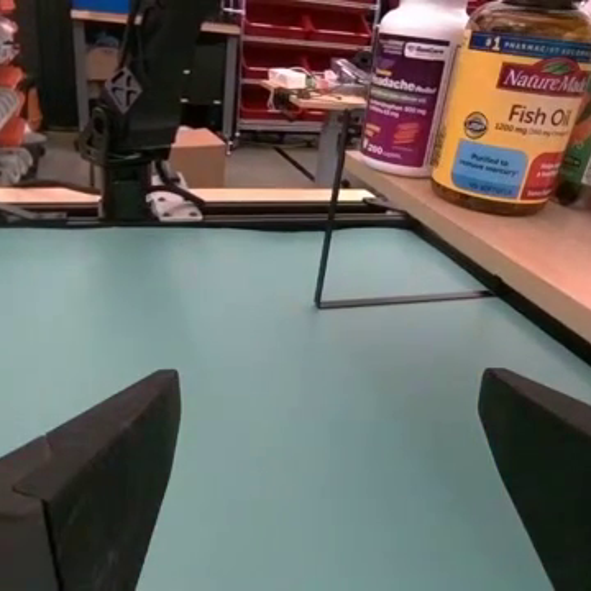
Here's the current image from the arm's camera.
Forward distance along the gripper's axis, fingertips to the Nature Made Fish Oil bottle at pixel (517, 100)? Approximately 0.207 m
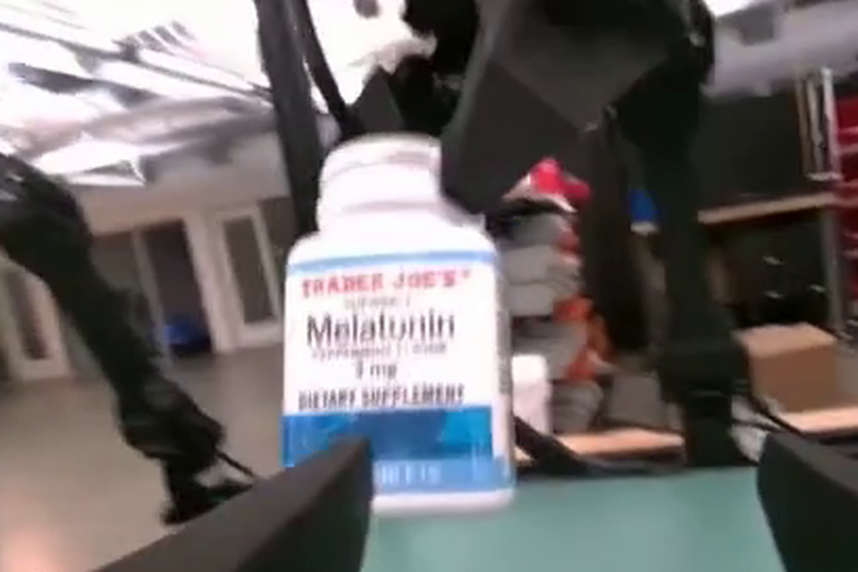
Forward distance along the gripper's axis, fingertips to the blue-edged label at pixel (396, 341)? Approximately 0.034 m
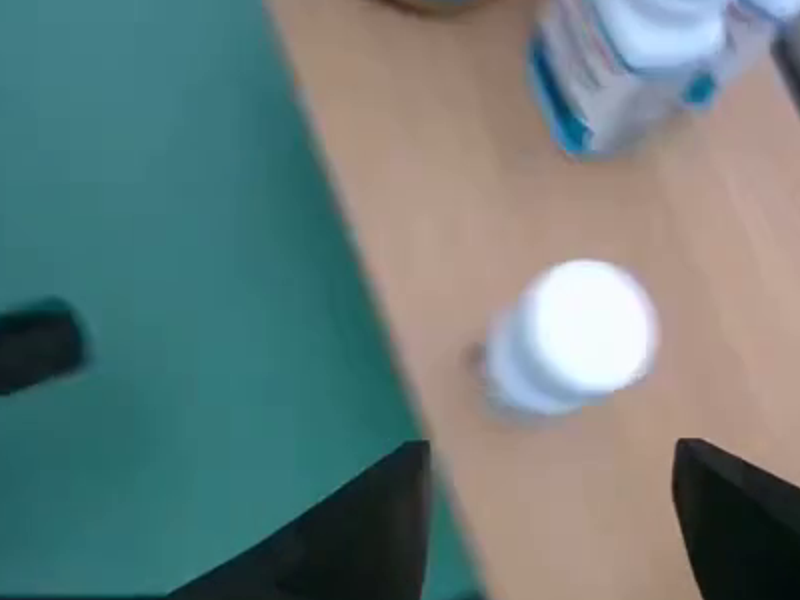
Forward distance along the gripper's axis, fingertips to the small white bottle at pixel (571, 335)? Approximately 0.048 m
